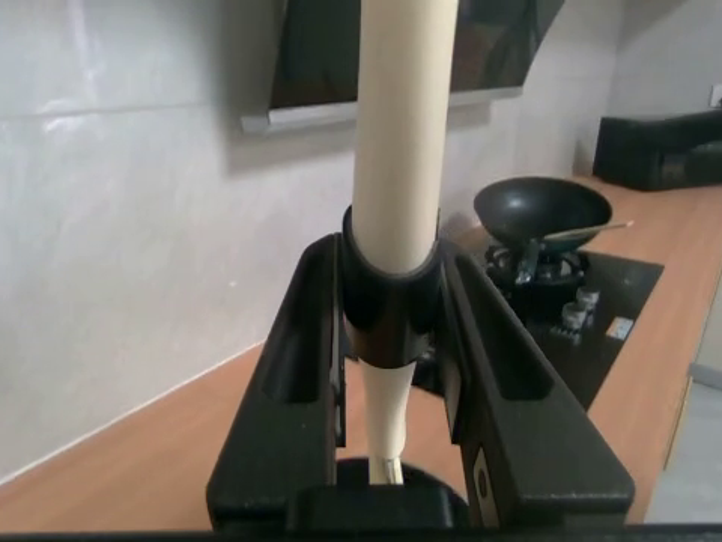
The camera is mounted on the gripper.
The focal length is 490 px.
**Which lies at a shorter distance from the camera: pixel <17, 169> or pixel <597, 112>?**
pixel <17, 169>

**Find the distance between pixel <155, 413> and the camera.**
618 mm

**Estimate how far from the lens pixel <6, 383> is.**
488 mm

**Pixel <221, 298> and pixel <597, 112>: distance?**
1583 mm

